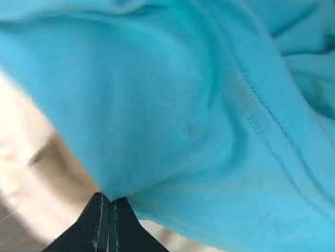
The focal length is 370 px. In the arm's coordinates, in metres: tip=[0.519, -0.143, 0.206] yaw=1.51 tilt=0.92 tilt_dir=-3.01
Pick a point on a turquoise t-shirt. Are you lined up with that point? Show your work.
Turquoise t-shirt: pixel (209, 99)
Where the gripper would land if lowered straight down: (165, 181)
Offset right in the image ≈ 0.040 m
Offset up in the image ≈ 0.040 m
Image right, in the arm's axes = (cos(yaw), sin(yaw)) = (cos(1.51), sin(1.51)) = (0.061, 0.998)
Image up, in the arm's axes = (-sin(yaw), cos(yaw)) = (-0.998, 0.061)
Move = offset right × image right + offset up × image up = 0.040 × (0.061, 0.998) + 0.040 × (-0.998, 0.061) = (-0.037, 0.042) m
Goal = tip + move = (0.519, -0.143) + (-0.037, 0.042) = (0.482, -0.101) m
Distance to move = √((-0.037)² + 0.042²) = 0.056 m
Lined up (within 0.02 m)? 0.056 ≥ 0.02, so no
